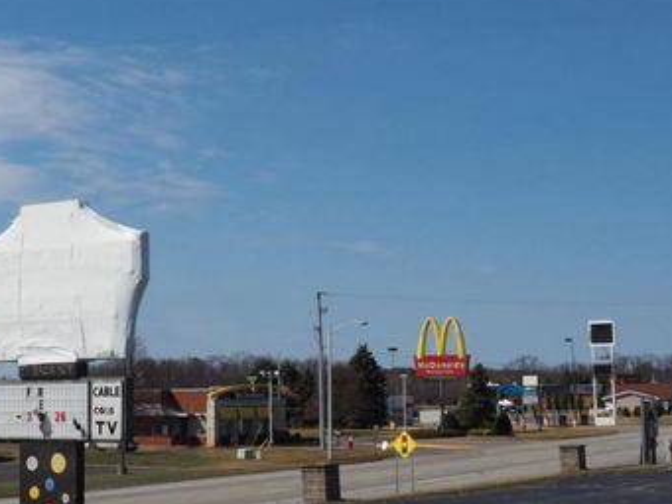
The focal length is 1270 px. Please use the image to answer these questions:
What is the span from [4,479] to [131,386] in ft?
138

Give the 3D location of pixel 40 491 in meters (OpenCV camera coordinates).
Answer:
(-6.18, 5.04, 26.09)

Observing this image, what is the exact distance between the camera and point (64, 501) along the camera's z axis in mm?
25938

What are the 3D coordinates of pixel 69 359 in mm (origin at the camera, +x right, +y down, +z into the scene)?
(-5366, 2185, 25237)

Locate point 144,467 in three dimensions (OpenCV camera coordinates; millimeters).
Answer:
(-10929, 12387, 71988)

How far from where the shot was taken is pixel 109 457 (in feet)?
255

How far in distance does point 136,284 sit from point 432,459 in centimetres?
5314

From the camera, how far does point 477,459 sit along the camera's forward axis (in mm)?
72366

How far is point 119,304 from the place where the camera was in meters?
24.3

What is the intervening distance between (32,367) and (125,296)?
10.5ft

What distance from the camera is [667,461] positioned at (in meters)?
62.7

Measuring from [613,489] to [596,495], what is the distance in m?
2.98

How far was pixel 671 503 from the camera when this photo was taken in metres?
34.5

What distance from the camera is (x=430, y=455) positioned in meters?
80.9

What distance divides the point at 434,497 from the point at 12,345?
15.9 meters

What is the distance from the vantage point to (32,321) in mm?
25590

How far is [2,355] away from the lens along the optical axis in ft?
85.7
